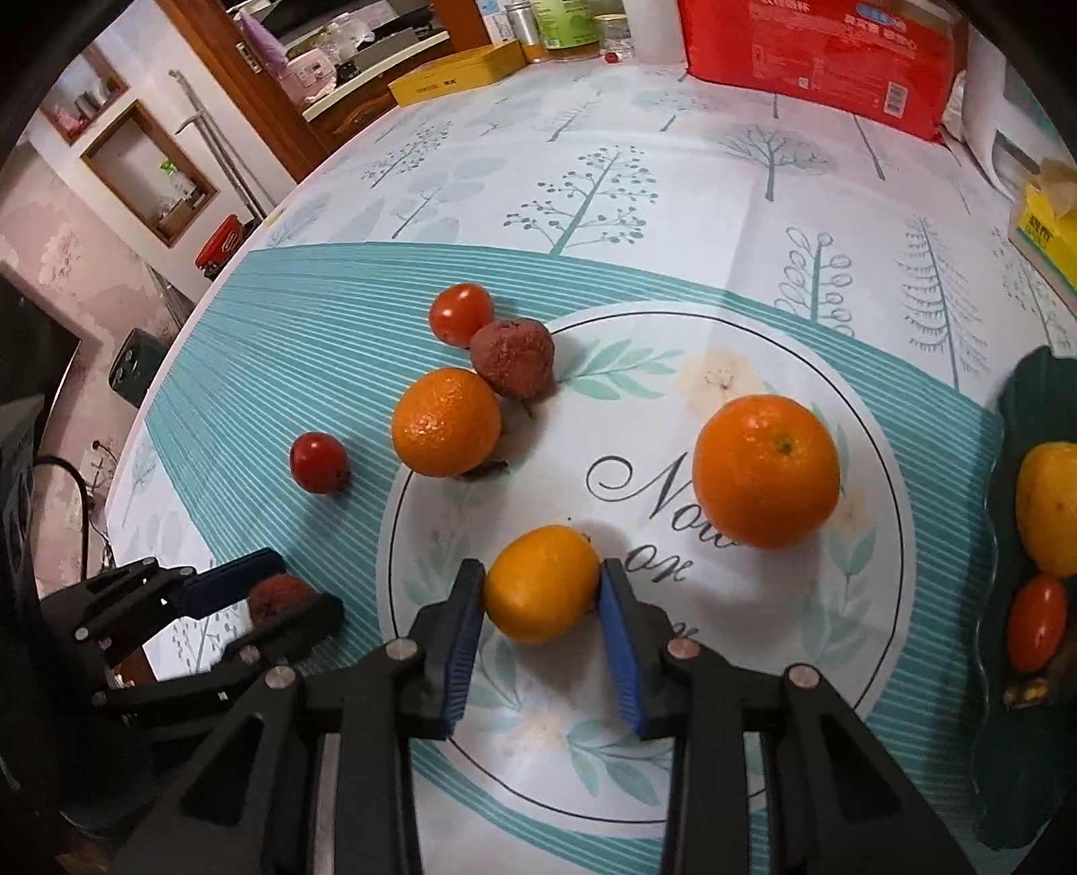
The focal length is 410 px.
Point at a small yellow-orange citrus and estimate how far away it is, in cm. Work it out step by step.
Pixel: (542, 582)
Edge pixels: (491, 620), (594, 549)
Span in pixels = √((594 - 491)² + (620 - 549)²) = 125 px
True span ≈ 3.5 cm
Depth = focal length · true span / span in pixels = 410 · 3.5 / 125 = 11.5 cm
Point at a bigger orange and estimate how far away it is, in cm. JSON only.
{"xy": [766, 469], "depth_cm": 9.3}
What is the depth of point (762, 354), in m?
0.14
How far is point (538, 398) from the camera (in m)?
0.16
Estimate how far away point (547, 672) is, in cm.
12.0
